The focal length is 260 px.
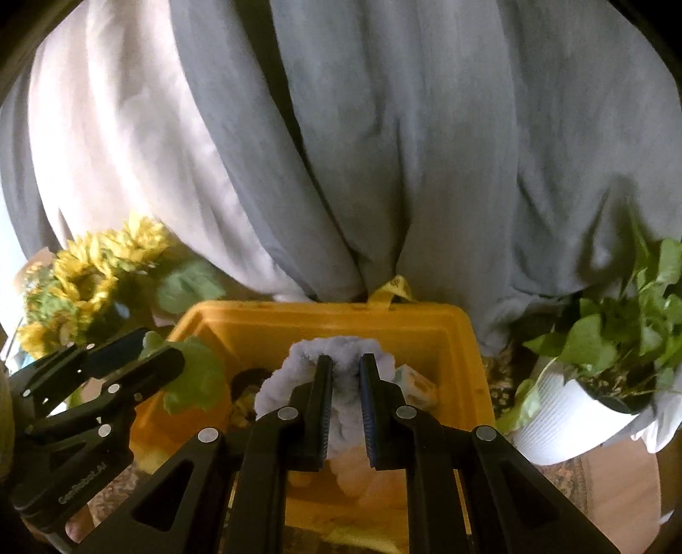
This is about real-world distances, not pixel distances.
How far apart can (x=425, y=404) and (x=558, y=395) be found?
0.128 metres

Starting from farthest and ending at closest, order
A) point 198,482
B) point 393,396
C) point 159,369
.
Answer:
point 159,369 → point 393,396 → point 198,482

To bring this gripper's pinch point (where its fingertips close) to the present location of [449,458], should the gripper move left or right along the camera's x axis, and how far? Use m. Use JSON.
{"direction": "right", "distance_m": 0.027}

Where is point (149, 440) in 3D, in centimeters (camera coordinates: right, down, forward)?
(-17.4, 13.2, 15.7)

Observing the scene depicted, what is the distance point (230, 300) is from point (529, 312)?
0.399m

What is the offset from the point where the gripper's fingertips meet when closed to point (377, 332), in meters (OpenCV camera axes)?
(0.029, 0.001, 0.114)

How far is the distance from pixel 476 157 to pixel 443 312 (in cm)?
13.7

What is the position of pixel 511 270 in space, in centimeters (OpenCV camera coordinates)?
(22.0, -2.9, 29.6)

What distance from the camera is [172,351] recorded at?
0.407 ft

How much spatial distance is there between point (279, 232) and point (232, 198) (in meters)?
0.129

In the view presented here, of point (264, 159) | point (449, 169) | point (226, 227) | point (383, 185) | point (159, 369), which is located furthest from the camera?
point (226, 227)

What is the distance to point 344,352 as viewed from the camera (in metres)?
0.119

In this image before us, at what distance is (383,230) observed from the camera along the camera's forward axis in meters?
0.254

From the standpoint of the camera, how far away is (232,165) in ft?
0.718

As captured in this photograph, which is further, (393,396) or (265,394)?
(265,394)

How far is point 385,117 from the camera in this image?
0.186m

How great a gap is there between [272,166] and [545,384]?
11.60 inches

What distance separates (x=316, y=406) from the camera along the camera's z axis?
84mm

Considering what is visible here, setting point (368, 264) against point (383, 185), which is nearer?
point (383, 185)

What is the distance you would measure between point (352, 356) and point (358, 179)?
0.163 metres

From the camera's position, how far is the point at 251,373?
0.931 ft

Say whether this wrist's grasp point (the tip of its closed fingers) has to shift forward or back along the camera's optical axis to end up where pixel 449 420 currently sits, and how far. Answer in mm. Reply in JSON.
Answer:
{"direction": "forward", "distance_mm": 59}

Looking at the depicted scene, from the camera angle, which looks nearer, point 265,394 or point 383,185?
point 265,394

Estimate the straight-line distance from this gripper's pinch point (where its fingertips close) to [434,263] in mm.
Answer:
137

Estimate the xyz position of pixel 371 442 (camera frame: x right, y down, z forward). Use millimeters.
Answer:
(8, 47, 72)

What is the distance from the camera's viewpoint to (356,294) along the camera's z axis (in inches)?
12.06

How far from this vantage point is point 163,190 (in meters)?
0.243
